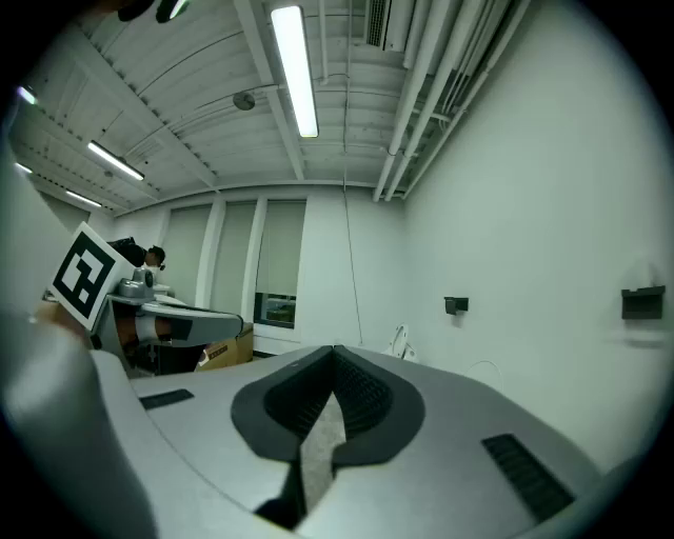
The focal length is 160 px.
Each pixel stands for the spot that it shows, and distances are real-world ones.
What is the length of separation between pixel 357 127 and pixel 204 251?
10.126 ft

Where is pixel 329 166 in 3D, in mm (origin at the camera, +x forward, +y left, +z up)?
(2248, 117, 1545)

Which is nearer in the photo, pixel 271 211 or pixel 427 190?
pixel 427 190

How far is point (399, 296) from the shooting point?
2174 mm

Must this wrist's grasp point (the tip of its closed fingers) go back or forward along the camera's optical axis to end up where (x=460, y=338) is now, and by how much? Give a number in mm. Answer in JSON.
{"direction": "forward", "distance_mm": 894}

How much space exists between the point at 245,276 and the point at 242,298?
0.348 meters

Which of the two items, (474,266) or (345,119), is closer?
(474,266)

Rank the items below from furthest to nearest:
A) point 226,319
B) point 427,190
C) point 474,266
point 427,190 > point 474,266 > point 226,319

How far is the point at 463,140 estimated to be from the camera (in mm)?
925

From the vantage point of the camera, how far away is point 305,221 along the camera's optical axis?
7.979ft

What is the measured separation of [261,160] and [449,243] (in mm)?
2734

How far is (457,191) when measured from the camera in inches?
44.32

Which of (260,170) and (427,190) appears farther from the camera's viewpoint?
(260,170)

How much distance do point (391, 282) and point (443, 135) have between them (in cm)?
188.7

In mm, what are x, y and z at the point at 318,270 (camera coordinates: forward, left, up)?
(2297, 263, -64)

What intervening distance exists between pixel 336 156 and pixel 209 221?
8.443ft

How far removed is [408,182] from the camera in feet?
7.393

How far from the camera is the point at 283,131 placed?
1.425 m

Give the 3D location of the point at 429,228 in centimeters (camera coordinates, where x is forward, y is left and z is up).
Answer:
(164.0, -105.5, 41.9)

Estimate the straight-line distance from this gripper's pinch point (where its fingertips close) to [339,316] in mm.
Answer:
2183

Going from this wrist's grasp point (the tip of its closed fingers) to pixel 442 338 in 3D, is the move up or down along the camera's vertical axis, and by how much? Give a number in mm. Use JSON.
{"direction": "down", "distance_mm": 615}

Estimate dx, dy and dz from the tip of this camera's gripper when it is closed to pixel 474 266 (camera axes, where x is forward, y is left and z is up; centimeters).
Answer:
(85.0, -102.4, 4.4)

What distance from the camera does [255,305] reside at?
2.387 m

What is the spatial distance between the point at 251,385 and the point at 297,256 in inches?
98.04

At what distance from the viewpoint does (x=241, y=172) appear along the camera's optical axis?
2.268 metres

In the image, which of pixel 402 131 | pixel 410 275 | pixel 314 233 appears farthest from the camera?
pixel 314 233

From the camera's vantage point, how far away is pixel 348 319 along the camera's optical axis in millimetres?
2174
